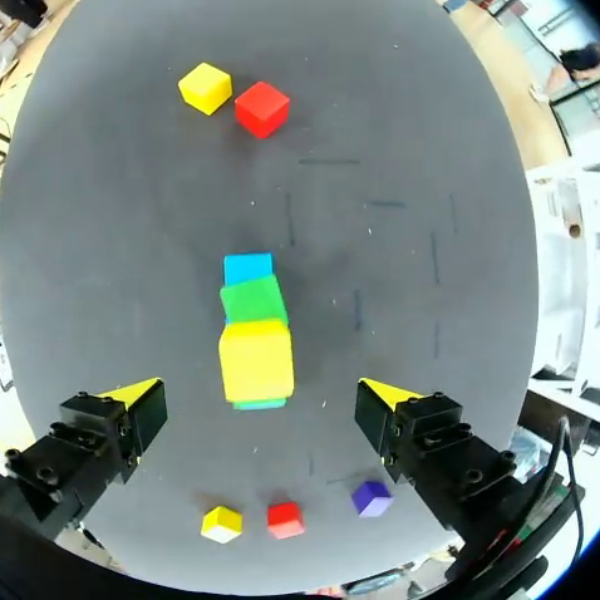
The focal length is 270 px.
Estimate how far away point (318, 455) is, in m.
0.208
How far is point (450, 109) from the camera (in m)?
0.191
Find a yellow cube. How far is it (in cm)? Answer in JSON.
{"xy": [256, 359], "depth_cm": 10.9}
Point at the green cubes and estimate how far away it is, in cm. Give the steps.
Position in the image: (252, 300)
Edges: (226, 314), (282, 298)
Apparent span = √((282 − 226)² + (314 − 298)²) = 58 px
True span ≈ 3.0 cm
Distance from the camera = focal length × true span ÷ apparent span = 270 × 3.0 ÷ 58 = 14.0 cm
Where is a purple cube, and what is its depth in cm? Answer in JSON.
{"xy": [372, 498], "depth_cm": 19.1}
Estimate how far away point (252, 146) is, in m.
0.188
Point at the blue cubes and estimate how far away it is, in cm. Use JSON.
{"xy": [247, 266], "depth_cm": 16.6}
